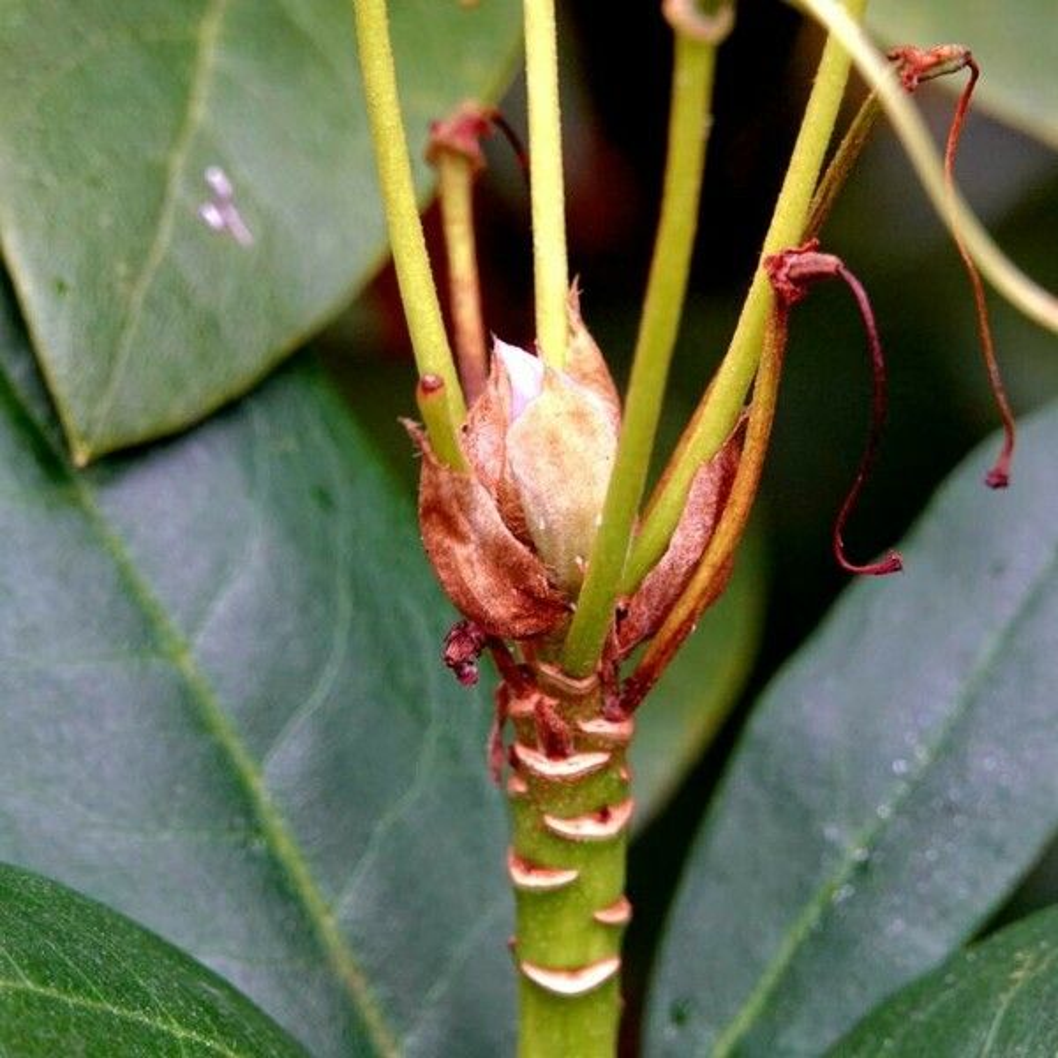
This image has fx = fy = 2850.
The maximum extent of the papery brown scale located at (683, 549) is roughly sixteen millimetres.
distance from the thick green stem located at (648, 344) to the papery brown scale located at (683, 549) is roughly twenty-two millimetres
The true length of the thick green stem located at (648, 344), not its pixel size, is thirty-six millimetres.
